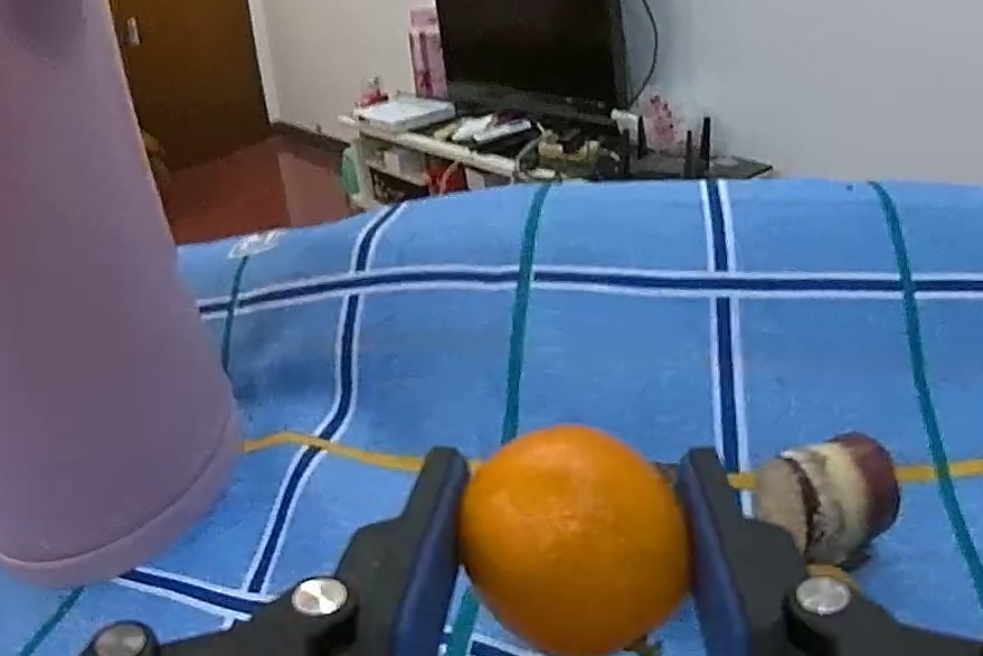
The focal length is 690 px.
in terms of distance from the camera, is the tall lilac cylinder farther or closer than the orange at (575, 536)?
A) closer
B) farther
B
Relative position in the image: is the tall lilac cylinder right or left of the orange at (575, 536)?
A) right
B) left
B
When the orange at (575, 536) is moved to the tall lilac cylinder, is the motion up or down in the image?
A) up
B) down
A
Does the orange at (575, 536) measure over 2cm across?
A) Yes
B) No
A
